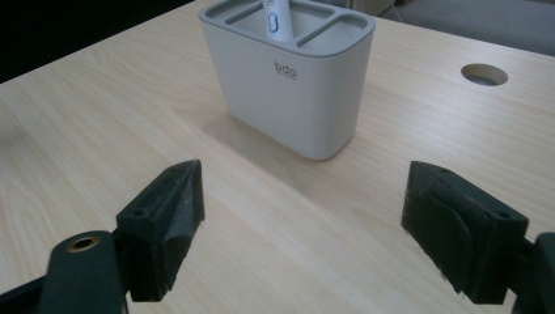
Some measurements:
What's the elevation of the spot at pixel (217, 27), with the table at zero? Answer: approximately 112 millimetres
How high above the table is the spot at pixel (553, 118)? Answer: approximately 0 millimetres
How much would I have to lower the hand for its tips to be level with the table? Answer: approximately 122 millimetres
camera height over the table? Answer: approximately 210 millimetres
